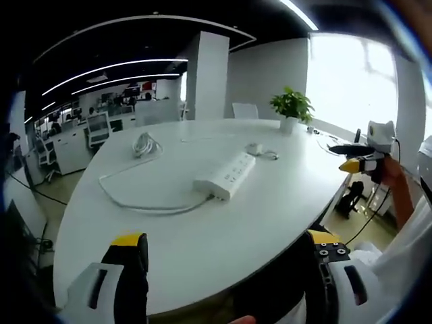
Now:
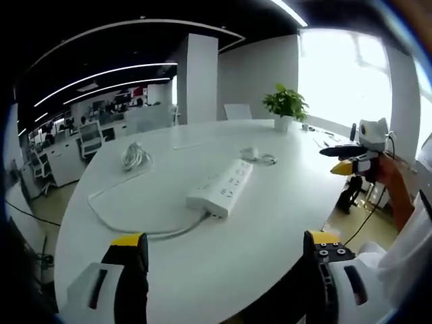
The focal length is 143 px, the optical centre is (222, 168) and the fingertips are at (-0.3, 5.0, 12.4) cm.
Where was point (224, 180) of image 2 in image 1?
[228, 168]
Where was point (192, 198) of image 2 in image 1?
[199, 181]
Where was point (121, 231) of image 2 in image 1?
[130, 207]
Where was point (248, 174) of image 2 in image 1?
[251, 165]
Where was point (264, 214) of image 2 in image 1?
[263, 200]
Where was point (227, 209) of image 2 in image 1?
[229, 192]
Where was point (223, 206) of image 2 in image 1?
[226, 189]
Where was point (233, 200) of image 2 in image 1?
[236, 186]
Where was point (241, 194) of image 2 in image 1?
[244, 182]
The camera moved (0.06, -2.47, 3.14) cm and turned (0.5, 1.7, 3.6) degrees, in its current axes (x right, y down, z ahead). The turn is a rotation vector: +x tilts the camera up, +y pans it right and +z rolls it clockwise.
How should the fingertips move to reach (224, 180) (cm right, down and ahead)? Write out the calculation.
Same point in image 1: (228, 168)
Lens distortion: small
Without the rotation = (228, 168) rotated by (-0.5, -1.7, -3.6) degrees = (224, 169)
Disparity in y = 169 - 180 = -11 px
Pixels from centre = 169 - 168 = 1 px
Depth = (focal length * move down - pixels from centre * move ahead) / disparity = (143 * (-2.47) - 1 * 3.14) / (-11) = (-353.21 - 3.14) / (-11) = -356.35 / (-11) = 32.4 cm
Right of the camera: about 0.3 cm
Down from the camera: about 2.8 cm
From the fingertips = (right, down, depth) - fingertips = (0.3, 2.8, 32.4) - (-0.3, 5.0, 12.4) = (0.6, -2.2, 20.0) cm
Between the fingers? no
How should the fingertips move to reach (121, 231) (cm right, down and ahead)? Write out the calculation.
Same point in image 1: (130, 207)
Lens distortion: too large to triangulate
Depth: about 19.9 cm
Right of the camera: about -19.0 cm
Down from the camera: about 11.7 cm
From the fingertips = (right, down, depth) - fingertips = (-19.0, 11.7, 19.9) - (-0.3, 5.0, 12.4) = (-18.7, 6.7, 7.5) cm
Between the fingers? no
